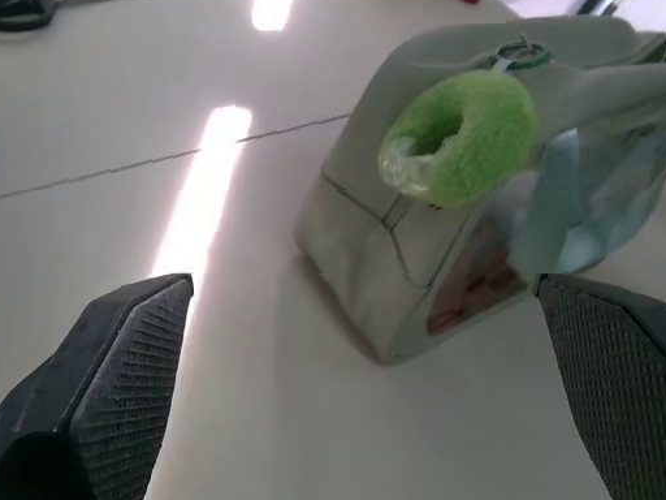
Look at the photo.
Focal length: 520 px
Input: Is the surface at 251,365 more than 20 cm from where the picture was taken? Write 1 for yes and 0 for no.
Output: 1
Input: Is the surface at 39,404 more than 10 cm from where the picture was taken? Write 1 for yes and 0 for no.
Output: 0
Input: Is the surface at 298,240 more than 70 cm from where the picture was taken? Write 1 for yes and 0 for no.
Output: 0
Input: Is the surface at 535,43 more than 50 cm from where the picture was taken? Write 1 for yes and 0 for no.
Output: 0
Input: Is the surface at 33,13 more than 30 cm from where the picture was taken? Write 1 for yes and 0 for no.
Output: 1
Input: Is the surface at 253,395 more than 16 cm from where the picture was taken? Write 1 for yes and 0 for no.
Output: 1
